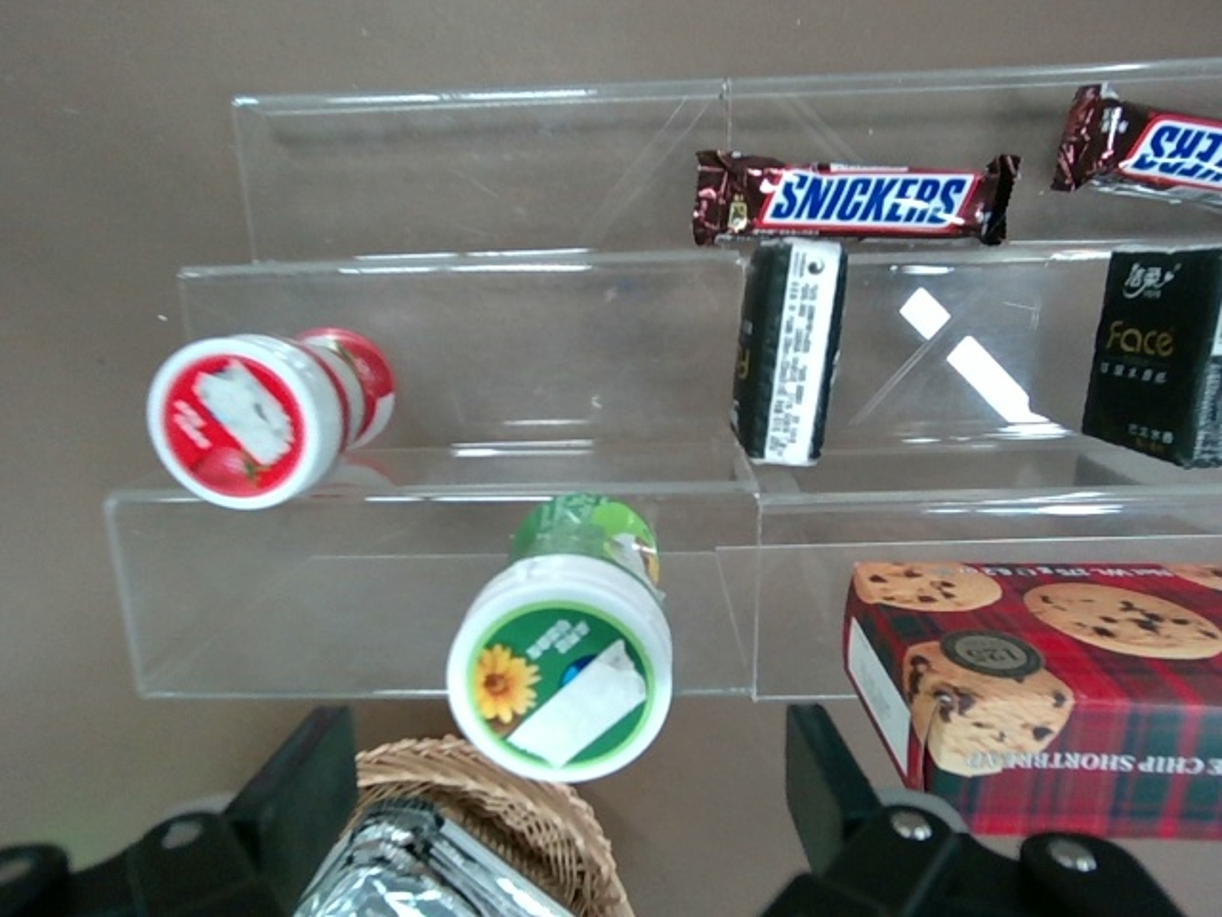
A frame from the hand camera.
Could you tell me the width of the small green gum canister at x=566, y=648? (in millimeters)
52 mm
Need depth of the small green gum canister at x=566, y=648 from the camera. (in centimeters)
17.4 cm
